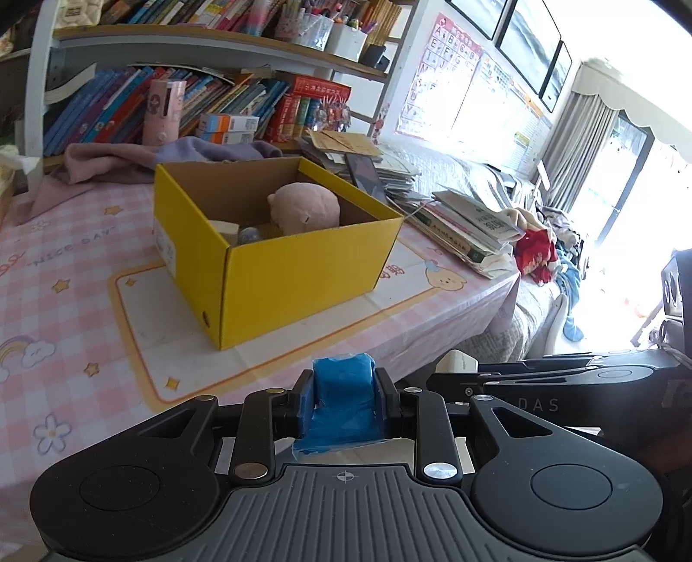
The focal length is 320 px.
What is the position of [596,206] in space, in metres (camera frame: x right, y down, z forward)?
(2.915, -1.080, 2.839)

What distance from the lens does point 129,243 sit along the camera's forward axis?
37.4 centimetres

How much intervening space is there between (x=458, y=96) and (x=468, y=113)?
0.18 metres

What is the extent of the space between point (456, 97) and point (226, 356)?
1832 millimetres

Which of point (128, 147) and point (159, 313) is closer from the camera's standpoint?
point (159, 313)

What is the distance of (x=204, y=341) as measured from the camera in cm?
30.0

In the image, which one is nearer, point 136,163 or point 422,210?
point 136,163

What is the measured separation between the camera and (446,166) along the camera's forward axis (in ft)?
4.75

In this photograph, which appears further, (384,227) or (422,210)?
(422,210)

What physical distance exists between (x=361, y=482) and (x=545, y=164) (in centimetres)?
403.2

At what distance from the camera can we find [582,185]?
2.79 m

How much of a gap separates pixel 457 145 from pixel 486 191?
0.34 meters

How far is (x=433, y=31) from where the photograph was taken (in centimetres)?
107.5

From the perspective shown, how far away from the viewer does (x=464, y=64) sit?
52.42 inches

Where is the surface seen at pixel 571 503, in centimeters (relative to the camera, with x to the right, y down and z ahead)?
(4.3, 3.9, 4.1)

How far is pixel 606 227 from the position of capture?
9.297 feet

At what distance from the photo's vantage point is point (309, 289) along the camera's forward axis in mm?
339
